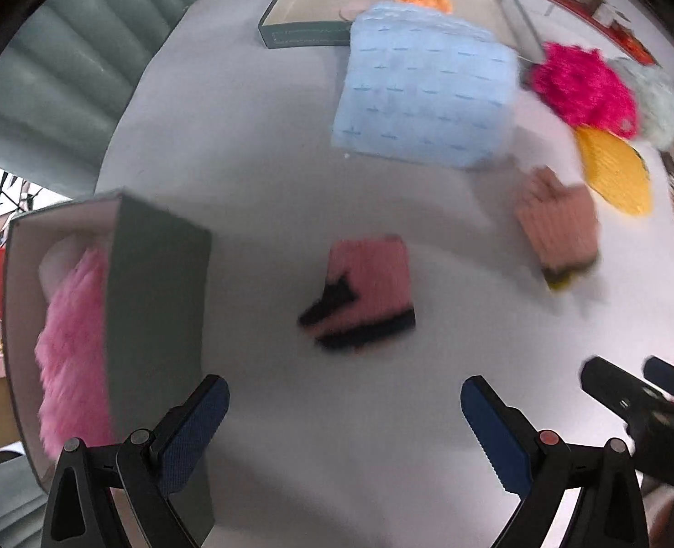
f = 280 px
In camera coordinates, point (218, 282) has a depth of 198 mm.
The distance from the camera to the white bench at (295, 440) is 182 mm.
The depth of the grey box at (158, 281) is 141 mm.
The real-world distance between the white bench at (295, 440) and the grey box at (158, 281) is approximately 147 mm.
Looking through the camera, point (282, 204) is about 201 mm away.
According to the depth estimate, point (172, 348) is 154 mm from the camera.
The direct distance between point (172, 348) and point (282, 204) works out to 126 mm.
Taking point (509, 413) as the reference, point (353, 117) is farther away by 128 mm.
